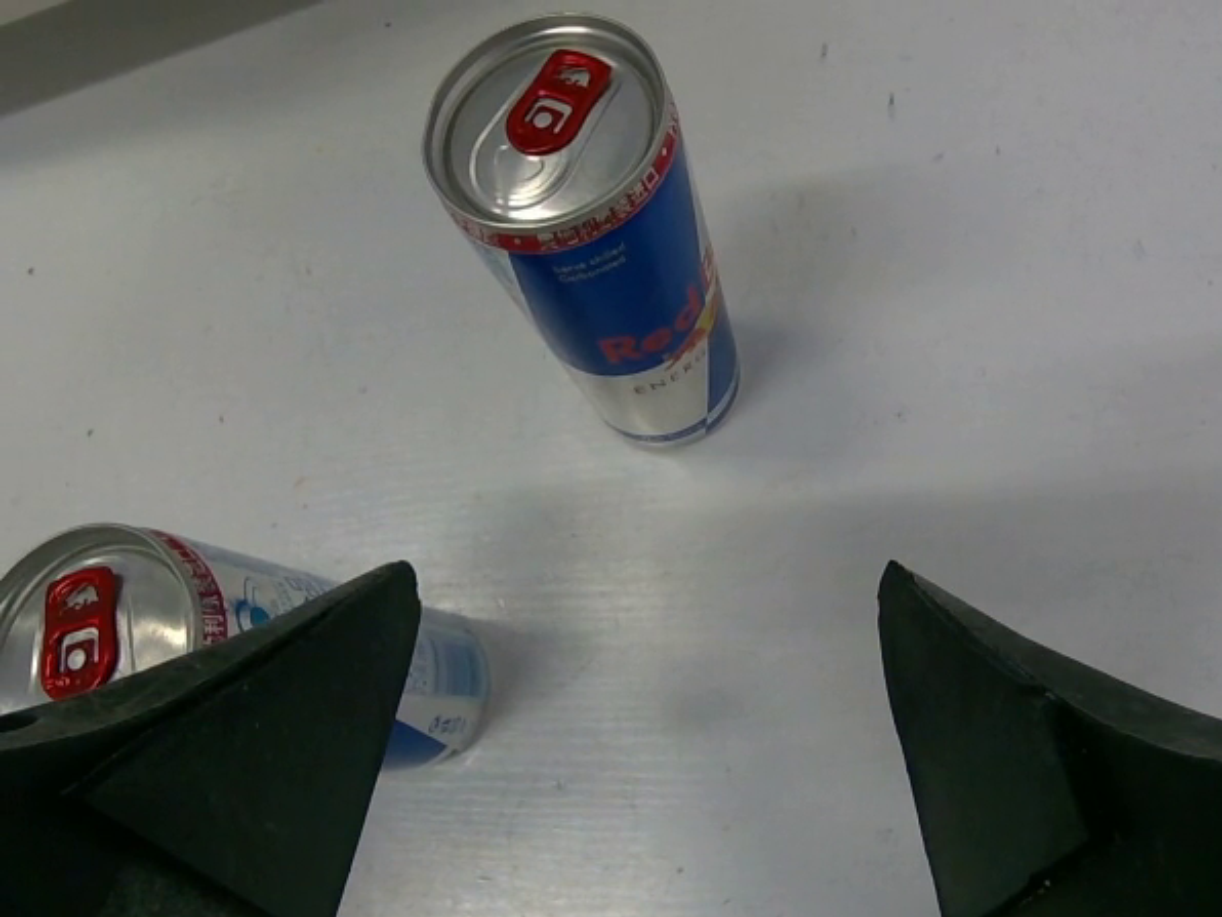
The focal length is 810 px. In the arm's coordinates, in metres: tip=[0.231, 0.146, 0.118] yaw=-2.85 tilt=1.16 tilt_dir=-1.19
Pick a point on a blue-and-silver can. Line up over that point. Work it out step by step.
Blue-and-silver can: pixel (595, 226)
Going straight down, the gripper lands at: (737, 643)
Gap right in the image ≈ -0.007 m
Gap up in the image ≈ 0.069 m
Image right, in the arm's axes = (cos(yaw), sin(yaw)) = (cos(-2.85), sin(-2.85)) = (-0.958, -0.287)
Image up, in the arm's axes = (-sin(yaw), cos(yaw)) = (0.287, -0.958)
Move = gap right × image right + gap up × image up = -0.007 × (-0.958, -0.287) + 0.069 × (0.287, -0.958) = (0.027, -0.064) m
Goal = tip + move = (0.231, 0.146) + (0.027, -0.064) = (0.258, 0.082) m
Distance to move = √(0.027² + (-0.064)²) = 0.069 m
Already lined up (within 0.02 m)? 0.069 ≥ 0.02, so no
